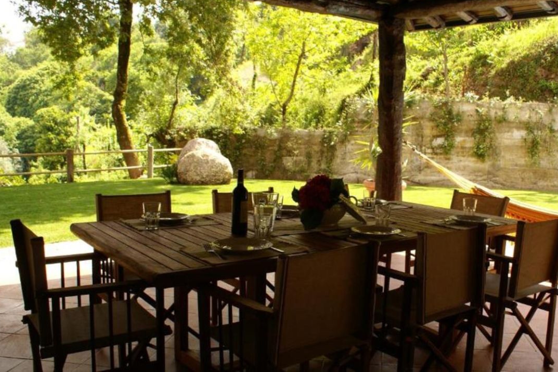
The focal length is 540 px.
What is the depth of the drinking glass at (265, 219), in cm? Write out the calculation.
Endpoints: (266, 204), (263, 238)
Physical size ≈ 13.8 cm
Apparent size = √((266 - 263)² + (238 - 204)²) = 34 px
Distance = focal length · physical size / apparent size = 540 · 13.8 / 34 = 219.2 cm
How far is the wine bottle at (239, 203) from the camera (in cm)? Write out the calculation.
Endpoints: (241, 168), (239, 237)
Physical size ≈ 27.8 cm
Apparent size = √((241 - 239)² + (237 - 168)²) = 69 px
Distance = focal length · physical size / apparent size = 540 · 27.8 / 69 = 217.6 cm
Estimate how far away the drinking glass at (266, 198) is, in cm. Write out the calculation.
Endpoints: (251, 199), (279, 198)
Physical size ≈ 11.8 cm
Apparent size = √((279 - 251)² + (199 - 198)²) = 28 px
Distance = focal length · physical size / apparent size = 540 · 11.8 / 28 = 227.6 cm
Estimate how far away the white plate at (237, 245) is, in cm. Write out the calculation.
Endpoints: (210, 244), (272, 244)
Physical size ≈ 23.0 cm
Apparent size = 272 - 210 = 62 px
Distance = focal length · physical size / apparent size = 540 · 23.0 / 62 = 200.3 cm
